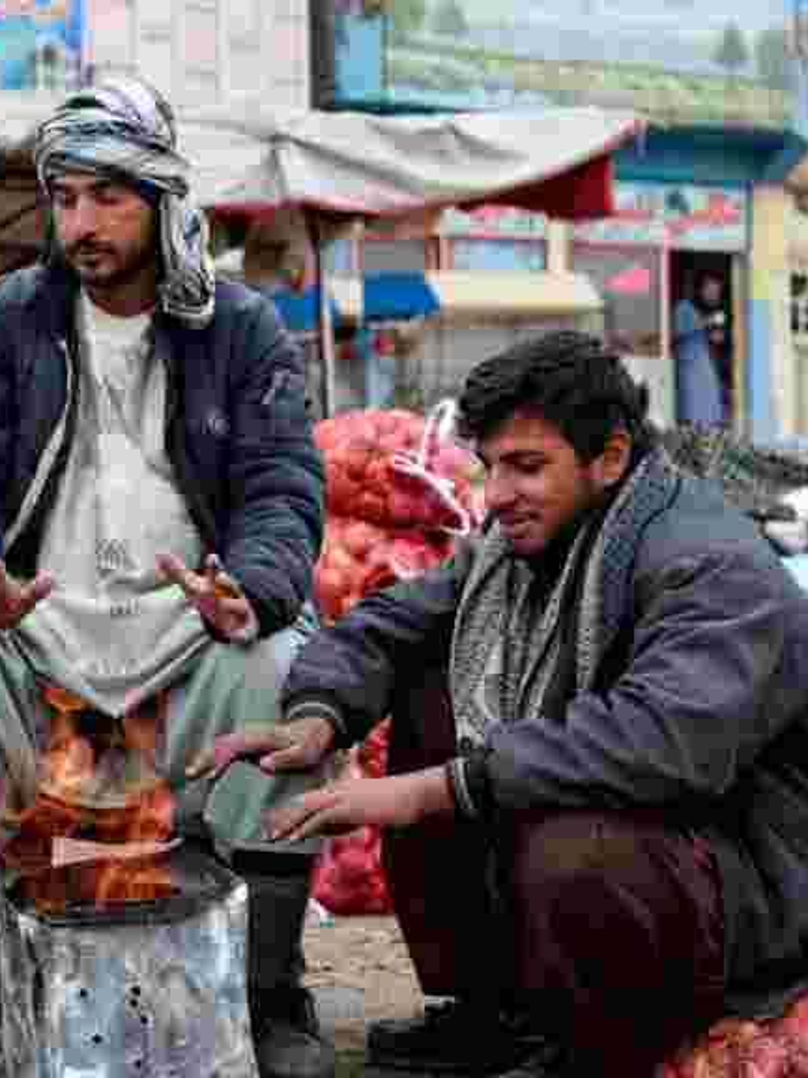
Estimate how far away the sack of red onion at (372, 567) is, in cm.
503.9
